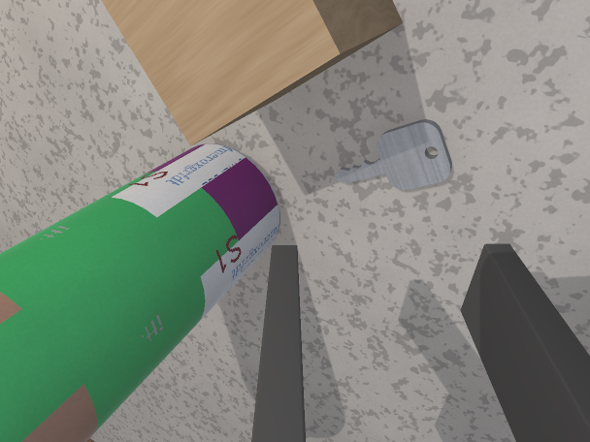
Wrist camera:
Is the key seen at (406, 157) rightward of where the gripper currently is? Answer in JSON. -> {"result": true}
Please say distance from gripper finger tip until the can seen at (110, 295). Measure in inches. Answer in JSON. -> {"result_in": 2.6}
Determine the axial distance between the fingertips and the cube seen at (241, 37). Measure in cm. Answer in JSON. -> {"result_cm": 3.0}
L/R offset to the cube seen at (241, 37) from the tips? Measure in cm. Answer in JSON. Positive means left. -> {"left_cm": 3.2}
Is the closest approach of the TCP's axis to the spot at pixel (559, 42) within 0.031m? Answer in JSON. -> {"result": false}
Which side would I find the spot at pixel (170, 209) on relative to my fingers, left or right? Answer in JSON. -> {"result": "left"}
